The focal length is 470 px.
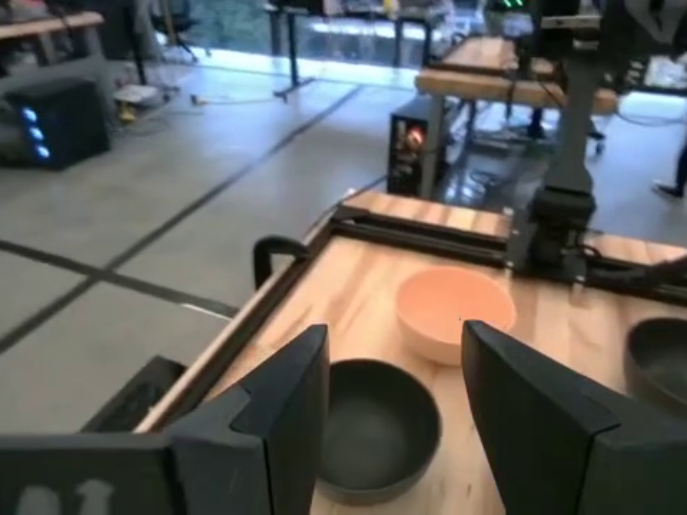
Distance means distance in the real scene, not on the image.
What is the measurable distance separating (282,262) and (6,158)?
12.019ft

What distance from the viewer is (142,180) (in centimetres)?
320.2

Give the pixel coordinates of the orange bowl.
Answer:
(455, 311)

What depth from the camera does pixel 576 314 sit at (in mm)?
675

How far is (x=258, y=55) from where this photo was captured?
568.2cm

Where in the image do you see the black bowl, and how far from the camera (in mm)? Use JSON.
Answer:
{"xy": [375, 421], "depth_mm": 491}

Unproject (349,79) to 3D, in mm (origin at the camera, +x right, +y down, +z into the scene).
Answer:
(77, -2075, 5417)

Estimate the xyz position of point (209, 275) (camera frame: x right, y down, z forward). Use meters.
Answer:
(-0.648, 0.088, 2.257)

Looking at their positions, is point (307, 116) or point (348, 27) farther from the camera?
point (348, 27)

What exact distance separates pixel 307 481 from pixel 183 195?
3.13m

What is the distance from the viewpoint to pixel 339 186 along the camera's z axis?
309.9 centimetres

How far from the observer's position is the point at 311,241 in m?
0.80

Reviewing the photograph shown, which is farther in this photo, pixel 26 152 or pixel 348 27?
pixel 348 27

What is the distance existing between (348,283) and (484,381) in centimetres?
64.9

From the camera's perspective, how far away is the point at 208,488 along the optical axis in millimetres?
40

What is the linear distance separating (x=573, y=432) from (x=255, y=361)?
0.57m

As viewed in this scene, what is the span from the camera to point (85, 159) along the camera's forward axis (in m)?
3.51

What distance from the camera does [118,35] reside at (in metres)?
4.91

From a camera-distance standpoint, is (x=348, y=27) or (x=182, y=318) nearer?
(x=182, y=318)
